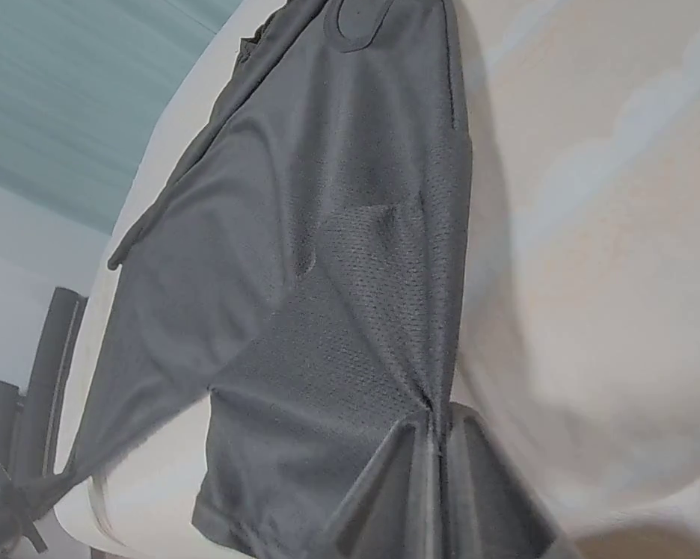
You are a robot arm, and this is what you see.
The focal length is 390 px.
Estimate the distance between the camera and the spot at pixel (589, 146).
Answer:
Approximately 9.0 centimeters.
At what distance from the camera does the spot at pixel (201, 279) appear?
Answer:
Its depth is about 27.1 centimeters.
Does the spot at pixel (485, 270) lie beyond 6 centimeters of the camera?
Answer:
yes
